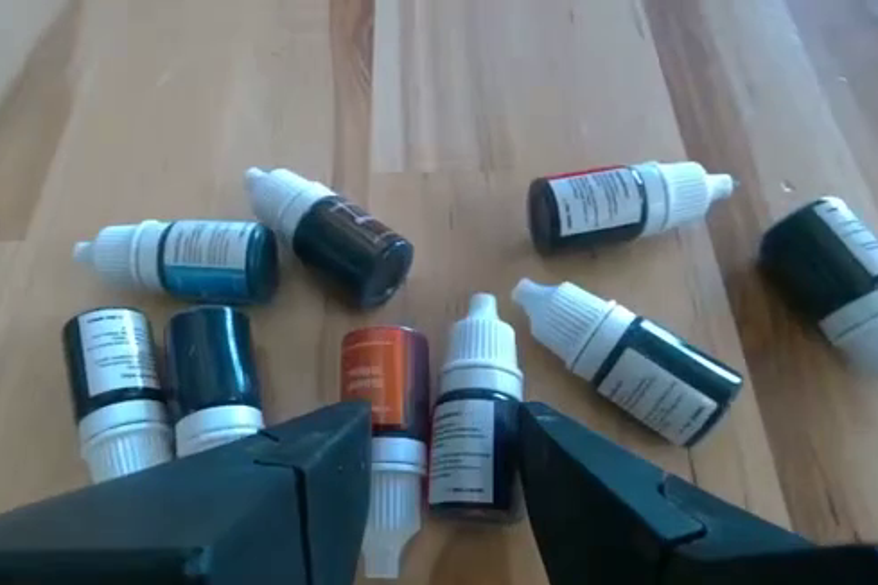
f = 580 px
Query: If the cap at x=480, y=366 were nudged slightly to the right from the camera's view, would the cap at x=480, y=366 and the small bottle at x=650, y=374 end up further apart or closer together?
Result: closer together
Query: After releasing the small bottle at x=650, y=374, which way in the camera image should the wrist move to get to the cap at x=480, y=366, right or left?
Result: left
